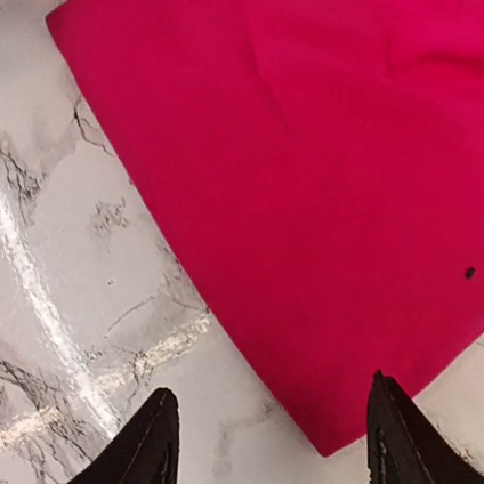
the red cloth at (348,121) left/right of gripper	Right.
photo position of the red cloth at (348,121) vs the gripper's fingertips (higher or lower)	Higher.
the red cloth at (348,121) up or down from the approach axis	Up.
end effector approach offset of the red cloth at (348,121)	9.3 cm.
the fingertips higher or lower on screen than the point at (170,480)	Higher.
